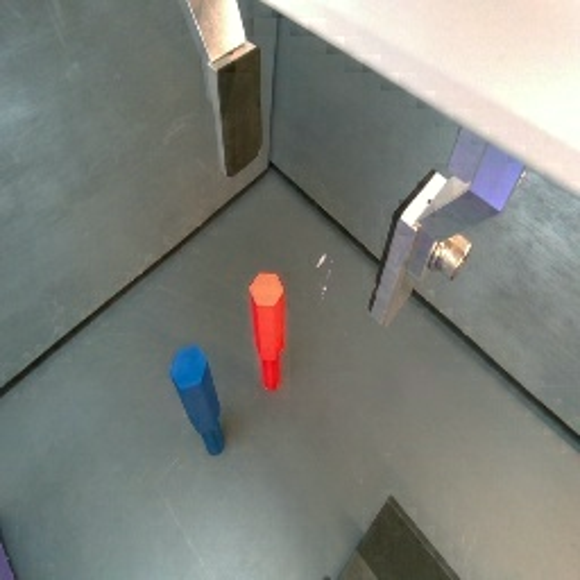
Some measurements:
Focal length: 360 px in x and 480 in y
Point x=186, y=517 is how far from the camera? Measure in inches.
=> 10.4
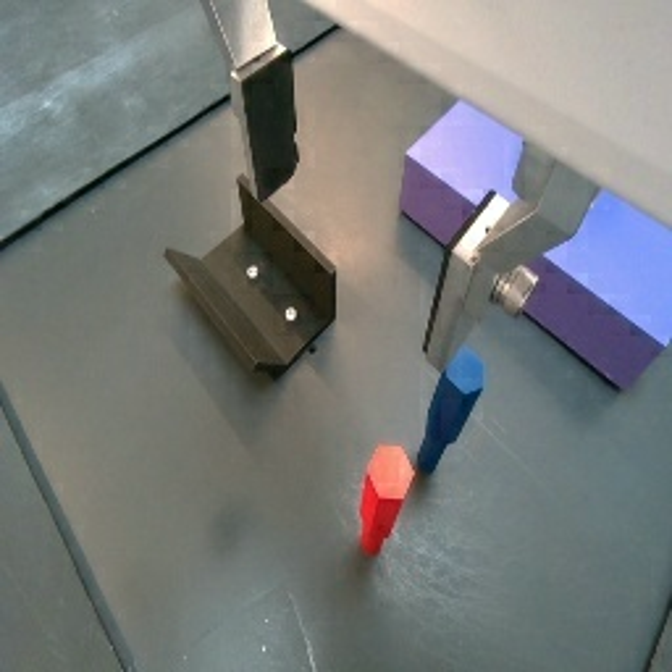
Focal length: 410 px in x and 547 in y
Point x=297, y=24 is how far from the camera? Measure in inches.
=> 21.2
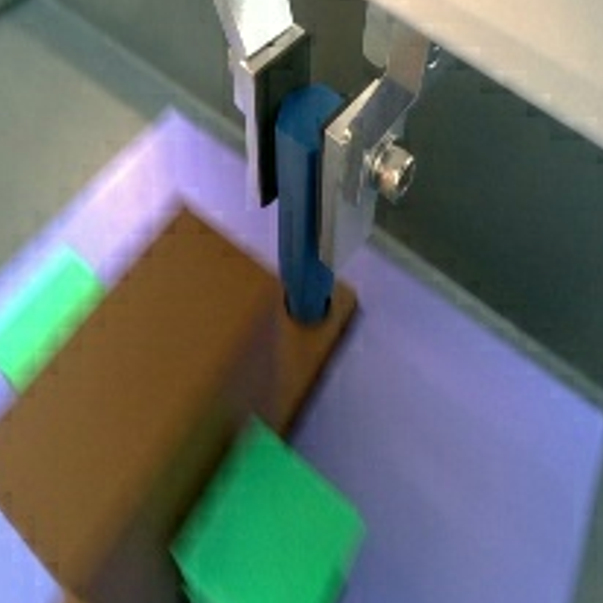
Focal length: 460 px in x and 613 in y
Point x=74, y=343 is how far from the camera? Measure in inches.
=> 3.5
